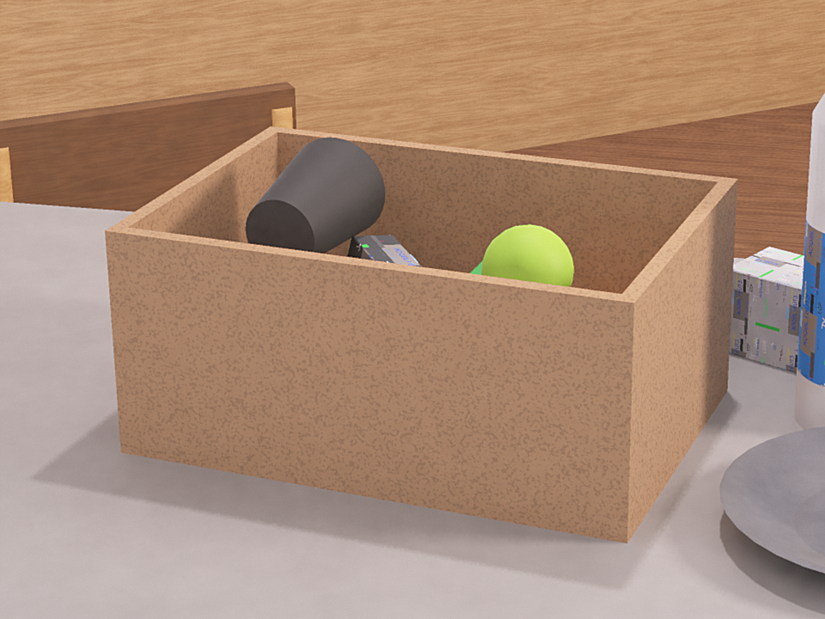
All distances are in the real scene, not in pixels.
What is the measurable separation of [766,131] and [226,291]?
4100 millimetres

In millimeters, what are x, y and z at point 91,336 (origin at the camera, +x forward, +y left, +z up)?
(1704, 263, -22)

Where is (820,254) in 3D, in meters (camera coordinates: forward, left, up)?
(1.467, -0.287, 0.039)

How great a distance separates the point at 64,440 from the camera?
1.522 m

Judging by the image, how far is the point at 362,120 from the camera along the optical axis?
5.035 m

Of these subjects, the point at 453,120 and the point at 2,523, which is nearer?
the point at 2,523

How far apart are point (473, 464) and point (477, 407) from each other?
0.042m

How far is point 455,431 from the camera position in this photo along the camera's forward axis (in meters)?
1.386

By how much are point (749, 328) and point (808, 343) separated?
136 millimetres

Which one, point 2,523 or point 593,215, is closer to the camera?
point 2,523

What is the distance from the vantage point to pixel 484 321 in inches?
53.08

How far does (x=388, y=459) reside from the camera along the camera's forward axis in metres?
1.415

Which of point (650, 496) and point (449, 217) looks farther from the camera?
point (449, 217)

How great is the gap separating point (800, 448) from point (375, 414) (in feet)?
0.985

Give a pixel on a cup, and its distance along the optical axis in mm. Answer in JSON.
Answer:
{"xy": [319, 199], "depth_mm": 1485}

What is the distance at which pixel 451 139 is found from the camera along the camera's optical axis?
515.9 centimetres

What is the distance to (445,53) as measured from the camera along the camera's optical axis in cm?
507.1

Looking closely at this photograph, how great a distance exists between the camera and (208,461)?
1.475 metres
